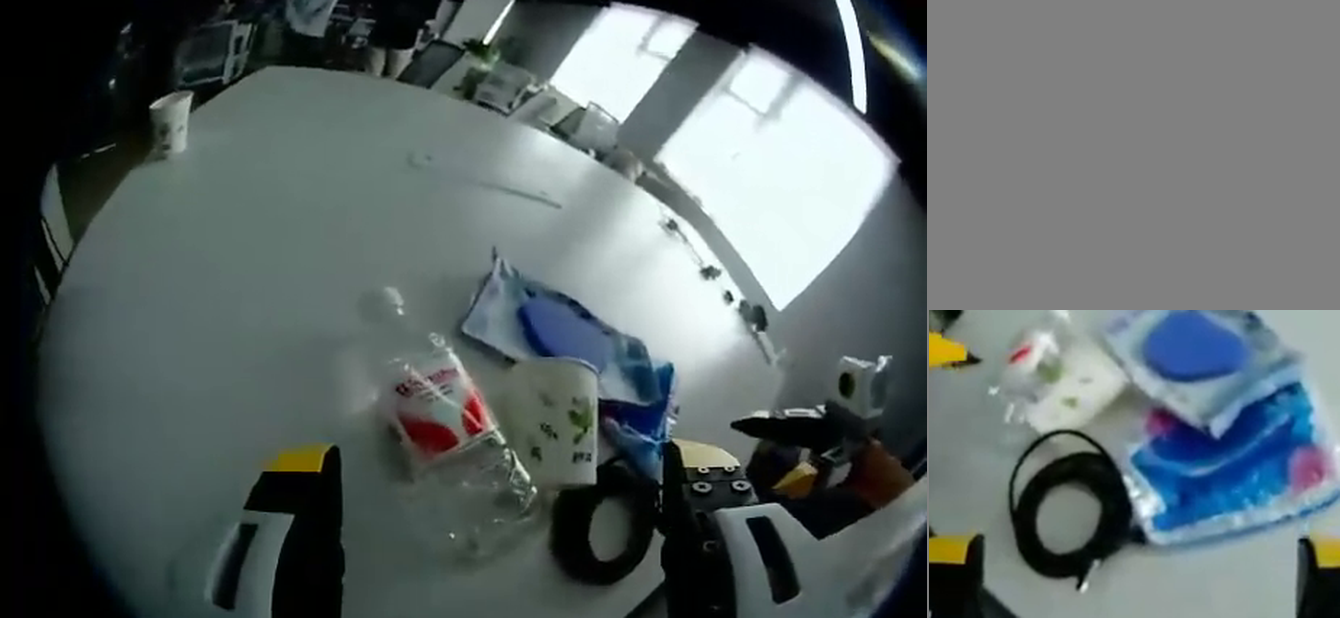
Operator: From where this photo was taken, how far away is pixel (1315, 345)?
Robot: 24.8 centimetres
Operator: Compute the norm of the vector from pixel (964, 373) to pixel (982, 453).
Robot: 19.4 centimetres
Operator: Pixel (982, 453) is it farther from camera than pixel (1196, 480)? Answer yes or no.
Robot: yes
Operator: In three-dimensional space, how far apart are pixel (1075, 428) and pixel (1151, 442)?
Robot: 9.4 centimetres
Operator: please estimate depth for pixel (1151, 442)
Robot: 24.5 centimetres
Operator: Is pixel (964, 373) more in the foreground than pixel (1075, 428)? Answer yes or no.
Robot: no
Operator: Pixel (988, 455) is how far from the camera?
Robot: 34.0 centimetres
